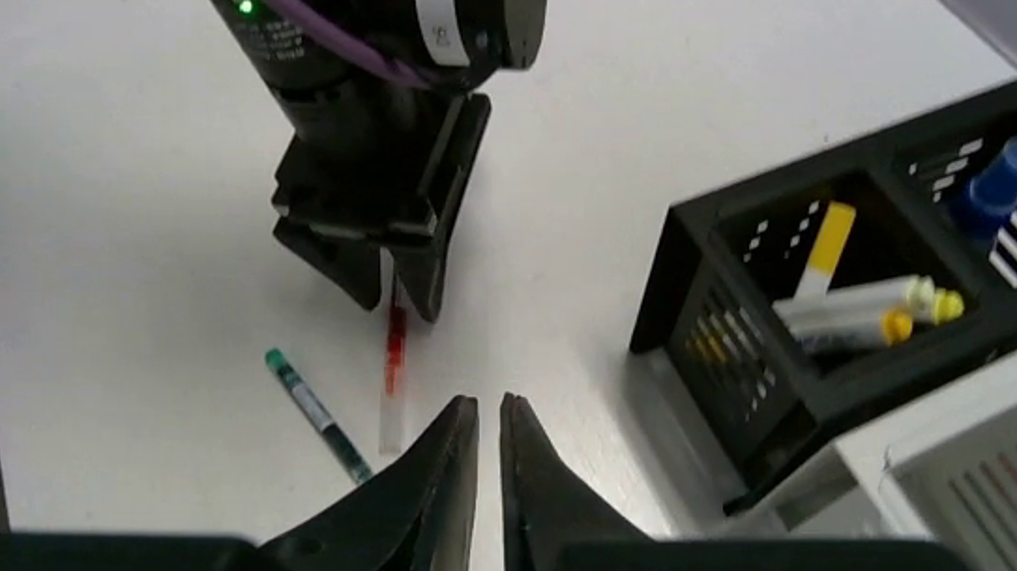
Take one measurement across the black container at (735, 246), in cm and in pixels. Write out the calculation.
True size ≈ 10.8 cm
Opposite edges: (815, 156), (943, 382)
Size in the image = √((943 − 815)² + (382 − 156)²) = 260 px
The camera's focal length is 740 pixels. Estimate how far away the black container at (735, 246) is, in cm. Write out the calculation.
Distance from the camera = focal length × true size / size in the image = 740 × 10.8 / 260 = 30.7 cm
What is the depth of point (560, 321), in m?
0.424
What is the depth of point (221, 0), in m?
0.248
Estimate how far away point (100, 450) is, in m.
0.384
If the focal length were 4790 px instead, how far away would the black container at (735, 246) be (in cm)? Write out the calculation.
Distance from the camera = focal length × true size / size in the image = 4790 × 10.8 / 260 = 199.0 cm
